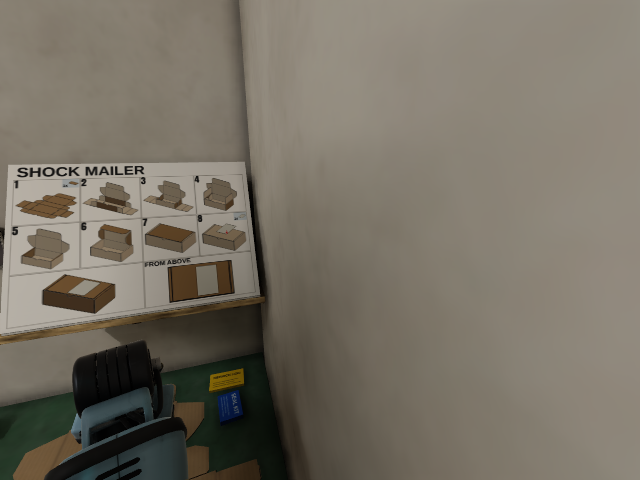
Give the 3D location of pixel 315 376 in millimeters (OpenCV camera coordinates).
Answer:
(-4, 130, 271)

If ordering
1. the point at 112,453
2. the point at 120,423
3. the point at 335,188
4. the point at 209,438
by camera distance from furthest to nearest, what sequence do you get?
the point at 209,438
the point at 120,423
the point at 112,453
the point at 335,188

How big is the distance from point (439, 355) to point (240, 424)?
26.99 inches

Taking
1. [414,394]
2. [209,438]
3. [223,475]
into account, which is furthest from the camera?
[209,438]

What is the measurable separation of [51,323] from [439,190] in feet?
2.143

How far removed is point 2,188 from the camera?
56.3 cm

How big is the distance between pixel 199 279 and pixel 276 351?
0.682 ft

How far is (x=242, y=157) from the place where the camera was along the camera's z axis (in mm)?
685

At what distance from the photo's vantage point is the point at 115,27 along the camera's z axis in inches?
21.49

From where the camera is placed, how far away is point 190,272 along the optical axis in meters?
0.562

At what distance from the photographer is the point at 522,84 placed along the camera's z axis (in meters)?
0.063

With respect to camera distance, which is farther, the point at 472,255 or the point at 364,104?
the point at 364,104

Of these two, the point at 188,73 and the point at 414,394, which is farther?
the point at 188,73

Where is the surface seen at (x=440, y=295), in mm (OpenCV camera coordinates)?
(40, 18, 94)

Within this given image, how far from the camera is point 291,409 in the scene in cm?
43.9

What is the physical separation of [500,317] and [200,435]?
0.731 m

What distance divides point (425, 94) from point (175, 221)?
0.584 meters

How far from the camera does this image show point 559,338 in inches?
2.38

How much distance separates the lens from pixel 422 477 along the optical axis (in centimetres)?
11.5

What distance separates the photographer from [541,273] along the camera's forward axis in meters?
0.063

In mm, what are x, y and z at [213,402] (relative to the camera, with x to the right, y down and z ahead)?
(-257, 392, 686)

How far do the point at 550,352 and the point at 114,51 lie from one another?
77.6 centimetres

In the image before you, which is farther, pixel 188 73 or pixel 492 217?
pixel 188 73
